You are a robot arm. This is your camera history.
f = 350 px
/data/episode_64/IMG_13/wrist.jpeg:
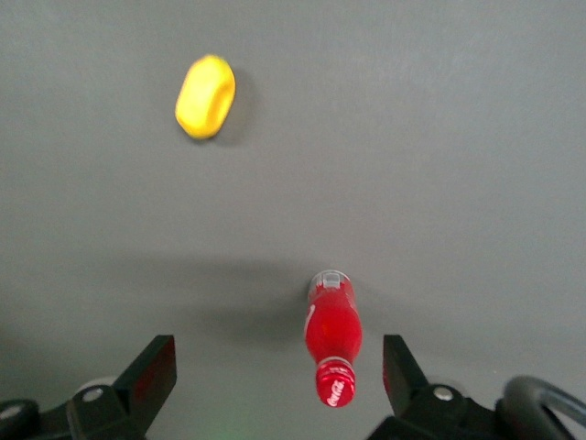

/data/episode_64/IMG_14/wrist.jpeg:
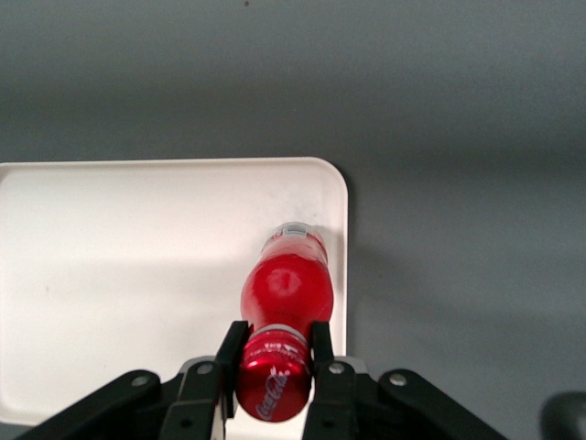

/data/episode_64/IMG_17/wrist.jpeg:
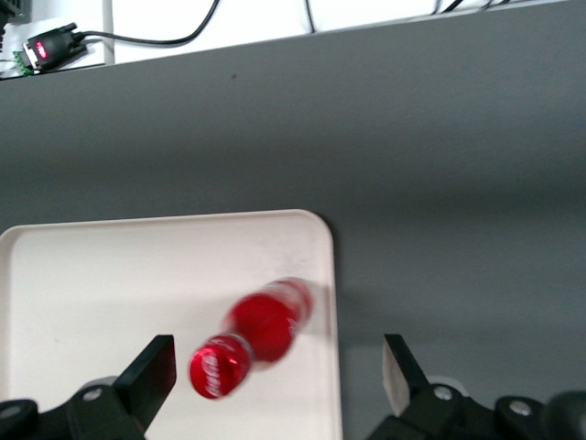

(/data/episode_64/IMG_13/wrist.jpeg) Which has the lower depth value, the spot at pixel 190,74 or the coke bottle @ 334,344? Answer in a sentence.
The coke bottle @ 334,344 is nearer.
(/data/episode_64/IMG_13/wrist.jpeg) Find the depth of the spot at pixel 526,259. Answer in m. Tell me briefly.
Around 0.396 metres.
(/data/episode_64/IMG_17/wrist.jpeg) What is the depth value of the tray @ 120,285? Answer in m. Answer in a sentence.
That's 0.364 metres.
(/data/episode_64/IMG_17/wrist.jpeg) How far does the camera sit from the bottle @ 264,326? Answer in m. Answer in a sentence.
The bottle @ 264,326 sits about 0.224 metres away.
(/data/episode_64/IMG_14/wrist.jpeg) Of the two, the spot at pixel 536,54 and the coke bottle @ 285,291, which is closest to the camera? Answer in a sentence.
The coke bottle @ 285,291 is closer.
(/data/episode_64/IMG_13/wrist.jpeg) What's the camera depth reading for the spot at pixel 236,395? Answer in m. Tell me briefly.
0.442 metres.
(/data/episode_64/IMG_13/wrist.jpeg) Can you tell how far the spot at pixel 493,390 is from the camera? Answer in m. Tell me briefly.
Somewhere near 0.426 metres.
